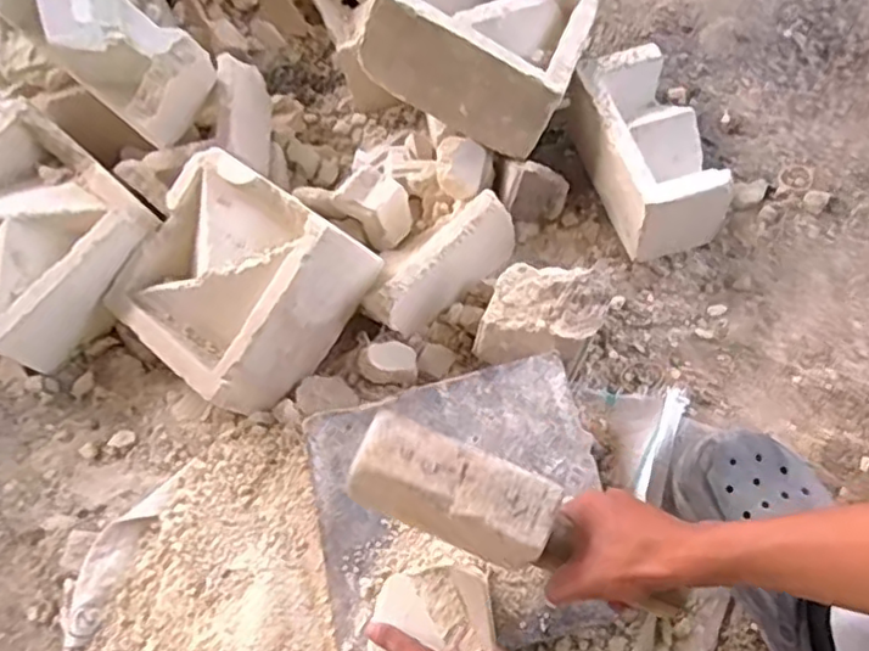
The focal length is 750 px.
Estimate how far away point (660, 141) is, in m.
0.763
